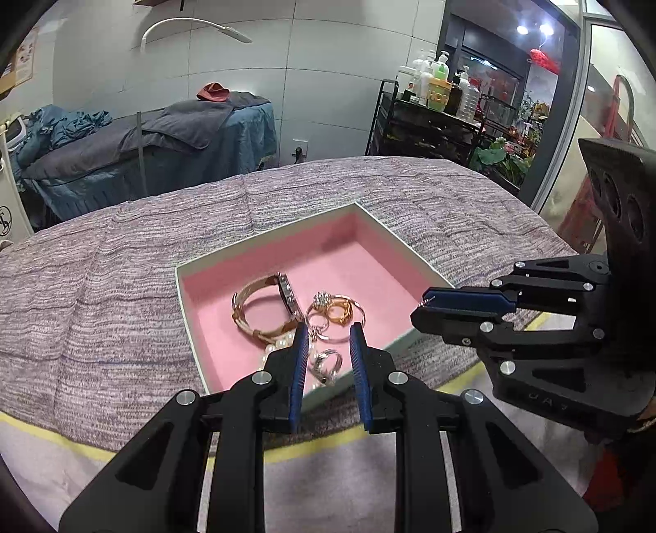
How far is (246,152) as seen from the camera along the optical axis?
2.599 feet

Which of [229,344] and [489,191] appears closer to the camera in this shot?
[229,344]

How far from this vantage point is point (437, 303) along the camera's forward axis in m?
0.14

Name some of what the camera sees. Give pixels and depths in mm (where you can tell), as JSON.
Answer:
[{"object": "tan-strapped watch", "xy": [287, 293], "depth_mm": 197}, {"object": "mint-green box", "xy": [266, 237], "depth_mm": 232}, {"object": "silver ring", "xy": [328, 367]}, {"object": "bottle trolley", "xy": [431, 119], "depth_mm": 707}, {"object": "massage bed", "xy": [164, 143], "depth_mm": 584}]

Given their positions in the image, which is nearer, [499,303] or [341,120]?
[499,303]

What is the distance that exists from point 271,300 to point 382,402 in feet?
0.59

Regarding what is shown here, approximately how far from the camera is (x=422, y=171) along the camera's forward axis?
0.45 meters

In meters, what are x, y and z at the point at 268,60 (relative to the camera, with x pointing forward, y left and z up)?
(0.950, 0.303, 1.050)

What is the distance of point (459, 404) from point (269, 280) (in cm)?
18.7

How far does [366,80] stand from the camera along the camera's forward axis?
3.313 feet

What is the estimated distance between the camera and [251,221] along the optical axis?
1.016ft

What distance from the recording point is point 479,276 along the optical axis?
26.0 centimetres

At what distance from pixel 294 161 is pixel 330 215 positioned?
1.24 metres

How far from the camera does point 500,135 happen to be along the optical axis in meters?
3.40

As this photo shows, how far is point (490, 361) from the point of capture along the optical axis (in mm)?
85

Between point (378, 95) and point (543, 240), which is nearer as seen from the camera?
point (543, 240)

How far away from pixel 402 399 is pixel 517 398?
0.05 meters

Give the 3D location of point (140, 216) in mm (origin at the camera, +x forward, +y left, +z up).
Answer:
(310, 291, 76)
